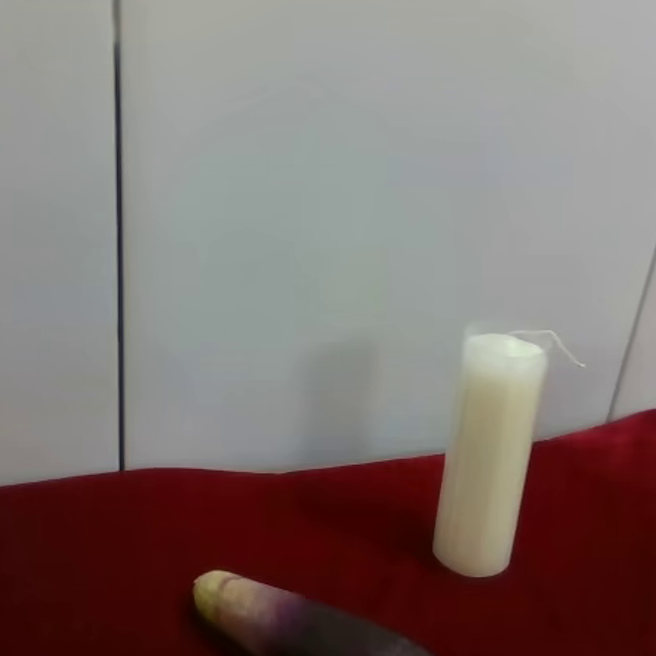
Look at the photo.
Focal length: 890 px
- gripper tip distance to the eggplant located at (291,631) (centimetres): 35.6
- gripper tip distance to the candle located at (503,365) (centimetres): 38.6
